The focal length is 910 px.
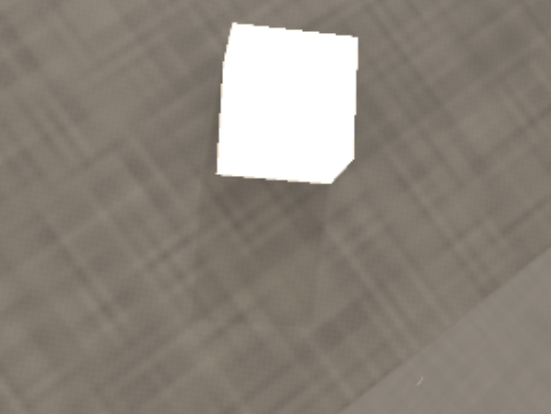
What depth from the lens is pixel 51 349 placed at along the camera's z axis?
26.1cm

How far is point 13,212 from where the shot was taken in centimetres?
26.6

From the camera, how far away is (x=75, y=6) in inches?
11.02

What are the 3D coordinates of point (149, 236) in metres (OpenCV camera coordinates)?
(-0.037, 0.009, 0.270)

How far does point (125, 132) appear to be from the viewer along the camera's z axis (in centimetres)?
27.5

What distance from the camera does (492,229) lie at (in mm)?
285

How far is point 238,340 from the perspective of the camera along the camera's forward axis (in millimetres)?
268

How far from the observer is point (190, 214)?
0.273 meters

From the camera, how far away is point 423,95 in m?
0.290
